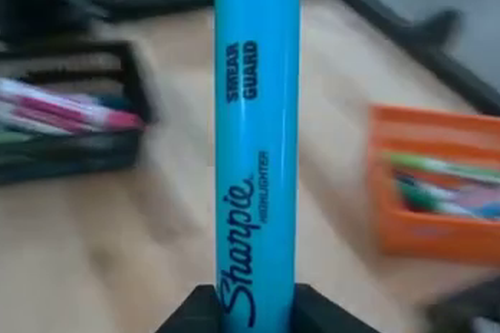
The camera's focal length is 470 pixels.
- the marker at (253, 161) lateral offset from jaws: left: 0.2 centimeters
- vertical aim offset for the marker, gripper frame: up: 3.5 centimeters
